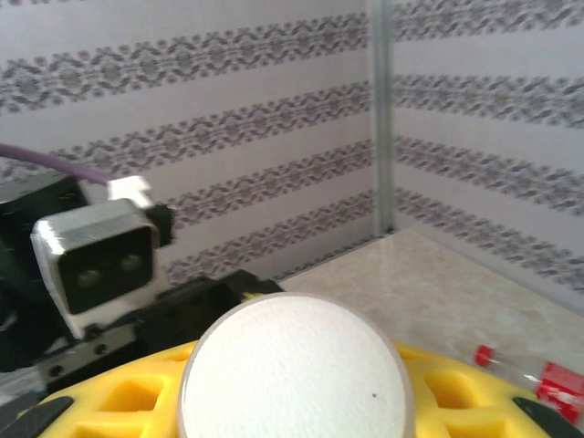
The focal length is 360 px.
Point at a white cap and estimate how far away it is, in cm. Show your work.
Position in the image: (290, 365)
Edges: (186, 365), (402, 365)
Span in pixels = 402 - 186 = 216 px
Real span: about 3.9 cm
Depth = focal length * real span / span in pixels = 360 * 3.9 / 216 = 6.5 cm
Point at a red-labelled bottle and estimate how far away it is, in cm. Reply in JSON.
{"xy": [558, 387], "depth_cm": 43.1}
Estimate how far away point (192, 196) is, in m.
0.71
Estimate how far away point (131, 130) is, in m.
0.61
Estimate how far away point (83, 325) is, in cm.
19.0
